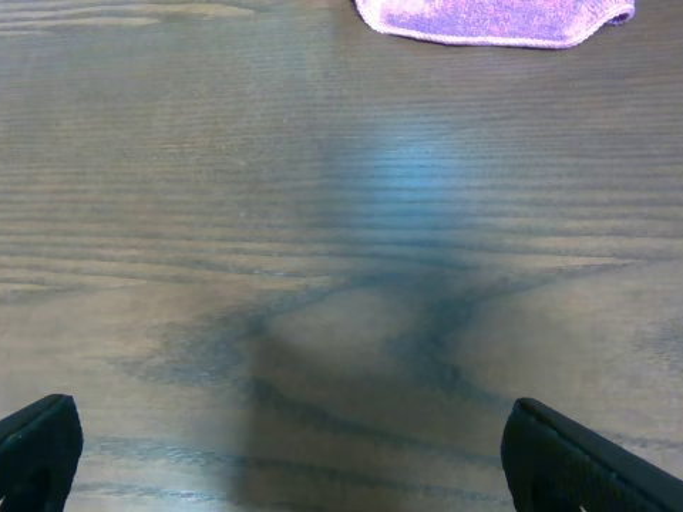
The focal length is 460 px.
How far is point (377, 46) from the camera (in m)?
0.264
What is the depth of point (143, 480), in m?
0.184
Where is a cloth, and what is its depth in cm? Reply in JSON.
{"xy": [537, 23], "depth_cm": 25.4}
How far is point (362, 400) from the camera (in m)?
0.187
